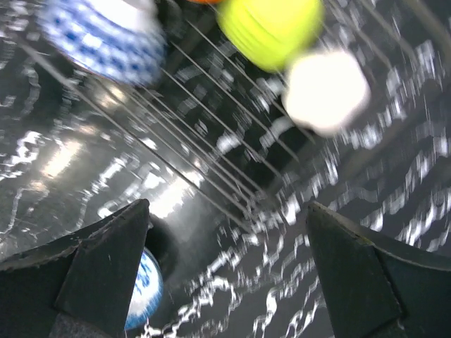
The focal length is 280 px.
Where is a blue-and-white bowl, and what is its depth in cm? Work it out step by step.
Location: (113, 38)
Edges: (51, 42), (165, 42)
Apparent size = 165 − 51 = 114 px
Physical size ≈ 10.2 cm
Depth = focal length × physical size / apparent size = 280 × 10.2 / 114 = 25.1 cm
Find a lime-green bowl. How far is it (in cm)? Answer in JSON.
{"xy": [268, 29], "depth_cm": 27.8}
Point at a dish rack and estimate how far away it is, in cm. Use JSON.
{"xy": [397, 60], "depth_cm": 35.7}
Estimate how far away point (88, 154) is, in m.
0.35
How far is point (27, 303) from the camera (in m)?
0.06
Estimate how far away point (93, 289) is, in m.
0.09
